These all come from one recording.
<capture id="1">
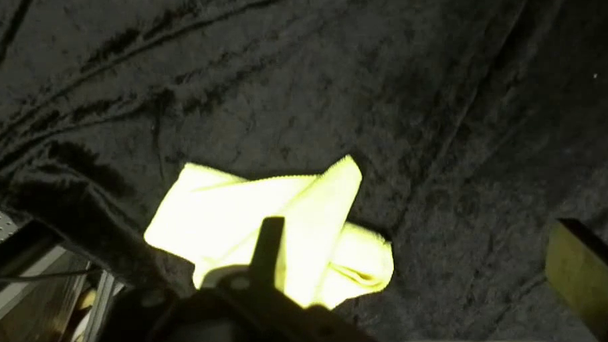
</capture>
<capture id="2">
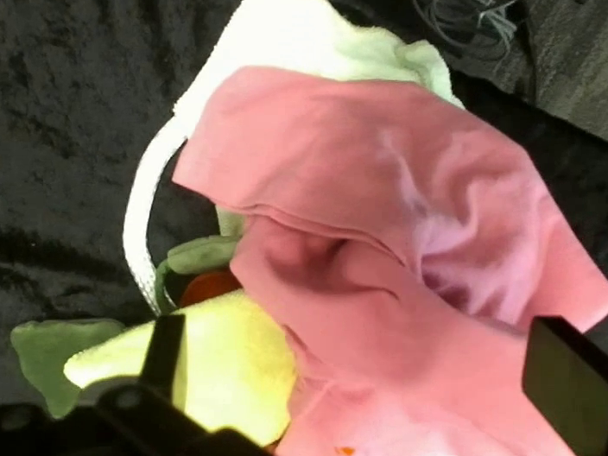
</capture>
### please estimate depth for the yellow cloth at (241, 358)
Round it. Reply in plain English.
Looks like 27 cm.

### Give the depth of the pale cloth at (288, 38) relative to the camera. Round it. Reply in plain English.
Depth: 34 cm.

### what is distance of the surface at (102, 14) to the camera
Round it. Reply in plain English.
35 cm from the camera.

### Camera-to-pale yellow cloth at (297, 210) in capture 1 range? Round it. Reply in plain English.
35 cm, roughly.

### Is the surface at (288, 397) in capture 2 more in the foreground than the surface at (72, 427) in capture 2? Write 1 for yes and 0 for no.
0

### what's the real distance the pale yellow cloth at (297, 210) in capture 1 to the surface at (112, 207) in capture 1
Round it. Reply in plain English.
About 17 cm, straight-line.

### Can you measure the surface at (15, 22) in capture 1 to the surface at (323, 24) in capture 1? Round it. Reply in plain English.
I'd say 23 cm.

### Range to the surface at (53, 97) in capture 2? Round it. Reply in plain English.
The surface at (53, 97) in capture 2 sits about 35 cm away.

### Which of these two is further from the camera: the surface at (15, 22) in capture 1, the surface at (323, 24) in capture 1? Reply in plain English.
Probably the surface at (15, 22) in capture 1.

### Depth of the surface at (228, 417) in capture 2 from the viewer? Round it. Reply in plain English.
Estimated at 27 cm.

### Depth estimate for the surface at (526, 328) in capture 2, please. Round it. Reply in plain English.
29 cm from the camera.

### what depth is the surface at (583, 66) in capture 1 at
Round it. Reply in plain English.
30 cm from the camera.

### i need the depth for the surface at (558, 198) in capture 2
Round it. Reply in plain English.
39 cm or so.

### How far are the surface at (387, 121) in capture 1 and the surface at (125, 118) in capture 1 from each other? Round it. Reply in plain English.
~20 cm

